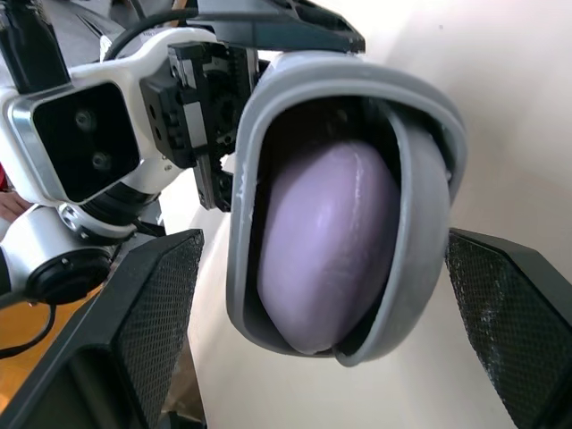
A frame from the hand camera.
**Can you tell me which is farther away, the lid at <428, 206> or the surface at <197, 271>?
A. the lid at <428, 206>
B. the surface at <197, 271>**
B. the surface at <197, 271>

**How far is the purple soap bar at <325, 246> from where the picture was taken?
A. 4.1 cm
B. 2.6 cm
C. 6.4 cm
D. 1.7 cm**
C. 6.4 cm

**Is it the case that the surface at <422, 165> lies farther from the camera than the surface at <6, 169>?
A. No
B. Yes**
A. No

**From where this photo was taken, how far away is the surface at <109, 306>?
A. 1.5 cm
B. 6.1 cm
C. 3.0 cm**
B. 6.1 cm

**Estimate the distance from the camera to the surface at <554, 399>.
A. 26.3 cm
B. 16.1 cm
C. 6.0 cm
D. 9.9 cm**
C. 6.0 cm

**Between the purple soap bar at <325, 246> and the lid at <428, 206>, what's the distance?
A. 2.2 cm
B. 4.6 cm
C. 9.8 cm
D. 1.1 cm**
A. 2.2 cm

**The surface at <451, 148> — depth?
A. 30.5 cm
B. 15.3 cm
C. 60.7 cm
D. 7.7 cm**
D. 7.7 cm

